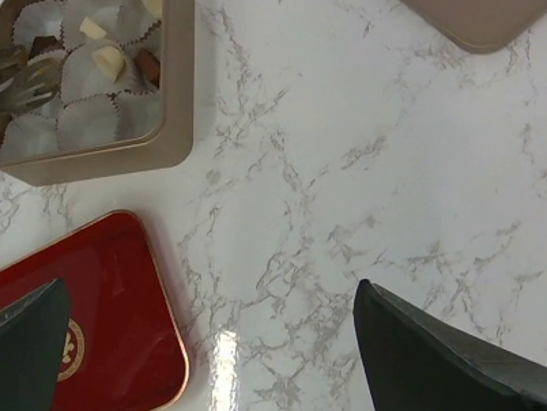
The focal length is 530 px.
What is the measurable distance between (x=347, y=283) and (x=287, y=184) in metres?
0.092

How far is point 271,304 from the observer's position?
0.404m

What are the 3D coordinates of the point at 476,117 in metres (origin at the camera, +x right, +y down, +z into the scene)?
(0.146, -0.063, 0.404)

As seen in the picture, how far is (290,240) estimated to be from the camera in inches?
16.31

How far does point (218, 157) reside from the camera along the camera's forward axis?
45.1 cm

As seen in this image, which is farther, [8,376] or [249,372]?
[249,372]

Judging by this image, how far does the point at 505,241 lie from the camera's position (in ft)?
1.229

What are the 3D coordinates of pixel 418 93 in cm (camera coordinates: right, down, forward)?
(10.9, -8.5, 42.0)

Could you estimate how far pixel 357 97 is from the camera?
0.433 meters

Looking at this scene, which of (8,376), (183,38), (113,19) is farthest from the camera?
(113,19)

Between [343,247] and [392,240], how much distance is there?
3.5cm

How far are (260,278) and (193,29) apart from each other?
0.239m

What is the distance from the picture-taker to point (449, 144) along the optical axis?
403 mm

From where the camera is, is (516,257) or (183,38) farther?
(183,38)

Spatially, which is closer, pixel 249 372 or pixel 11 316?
pixel 11 316

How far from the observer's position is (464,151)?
15.71 inches

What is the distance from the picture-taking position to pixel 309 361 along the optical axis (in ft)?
1.264

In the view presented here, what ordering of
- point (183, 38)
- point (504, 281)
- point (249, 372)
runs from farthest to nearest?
point (183, 38), point (249, 372), point (504, 281)

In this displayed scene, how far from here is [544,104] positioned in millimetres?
394

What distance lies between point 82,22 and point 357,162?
0.997 ft

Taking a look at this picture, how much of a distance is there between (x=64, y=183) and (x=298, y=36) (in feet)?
0.828

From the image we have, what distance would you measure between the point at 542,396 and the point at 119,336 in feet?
1.305

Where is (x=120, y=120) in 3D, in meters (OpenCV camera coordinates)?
(-0.134, -0.074, 0.456)
